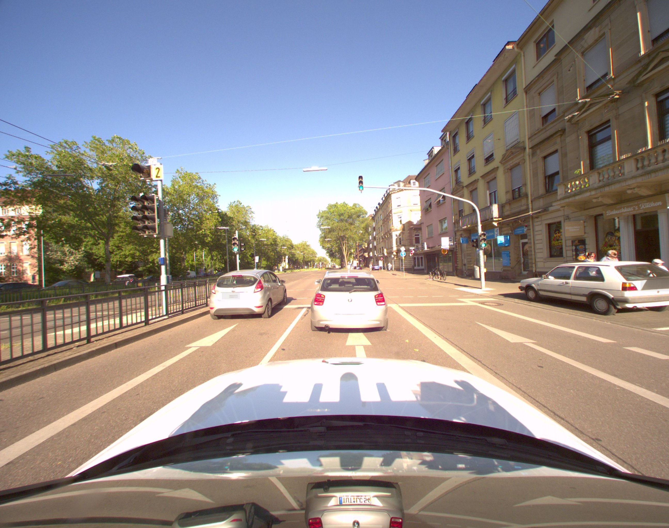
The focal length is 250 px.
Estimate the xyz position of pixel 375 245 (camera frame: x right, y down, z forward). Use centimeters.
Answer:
(1067, -503, 7401)

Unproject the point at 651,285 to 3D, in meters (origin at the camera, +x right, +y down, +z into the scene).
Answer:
(8.00, 0.58, 6.40)

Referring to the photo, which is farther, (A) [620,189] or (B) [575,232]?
(B) [575,232]

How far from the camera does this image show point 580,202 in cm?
1135

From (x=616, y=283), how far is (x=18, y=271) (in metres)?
84.2

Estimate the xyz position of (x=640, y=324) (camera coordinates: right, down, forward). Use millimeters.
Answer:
(7034, 1431, 5842)

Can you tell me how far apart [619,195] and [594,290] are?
5934 mm

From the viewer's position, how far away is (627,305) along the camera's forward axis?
642 cm

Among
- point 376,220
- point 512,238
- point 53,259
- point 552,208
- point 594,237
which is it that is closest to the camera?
point 594,237

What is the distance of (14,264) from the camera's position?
50.7 metres

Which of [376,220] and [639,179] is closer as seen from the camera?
[639,179]

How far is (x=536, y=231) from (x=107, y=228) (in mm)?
46258

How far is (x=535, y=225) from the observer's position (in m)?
14.4

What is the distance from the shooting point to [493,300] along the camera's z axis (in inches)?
390

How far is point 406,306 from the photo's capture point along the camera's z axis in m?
8.85

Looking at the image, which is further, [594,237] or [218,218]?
[218,218]

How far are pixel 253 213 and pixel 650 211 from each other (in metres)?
61.7

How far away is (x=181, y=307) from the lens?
9.22 m

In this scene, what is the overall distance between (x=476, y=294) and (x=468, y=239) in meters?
11.0

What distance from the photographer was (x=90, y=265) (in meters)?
48.4

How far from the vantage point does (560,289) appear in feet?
26.8

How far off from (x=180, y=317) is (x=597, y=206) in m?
16.5

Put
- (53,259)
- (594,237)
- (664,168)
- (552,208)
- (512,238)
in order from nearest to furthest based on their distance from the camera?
1. (664,168)
2. (594,237)
3. (552,208)
4. (512,238)
5. (53,259)
